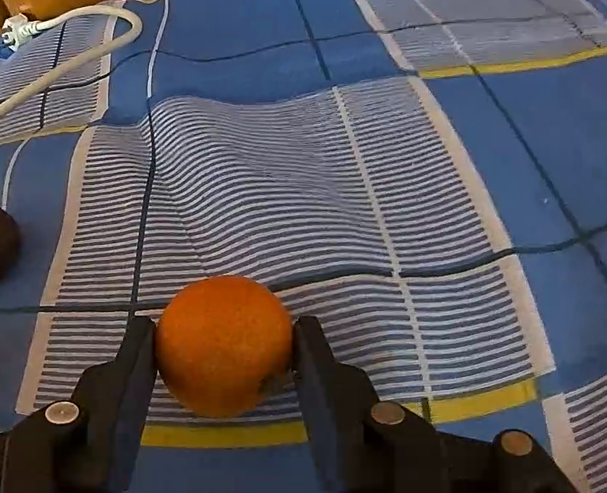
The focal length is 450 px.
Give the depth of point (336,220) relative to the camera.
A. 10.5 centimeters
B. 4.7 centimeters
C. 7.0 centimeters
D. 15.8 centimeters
D
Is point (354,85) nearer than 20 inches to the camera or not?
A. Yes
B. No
A
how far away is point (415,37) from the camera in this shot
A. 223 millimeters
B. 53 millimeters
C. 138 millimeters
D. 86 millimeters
A
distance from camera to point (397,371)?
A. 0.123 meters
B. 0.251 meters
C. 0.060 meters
A
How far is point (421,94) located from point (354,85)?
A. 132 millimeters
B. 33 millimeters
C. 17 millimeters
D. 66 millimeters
B
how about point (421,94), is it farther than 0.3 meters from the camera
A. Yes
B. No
B
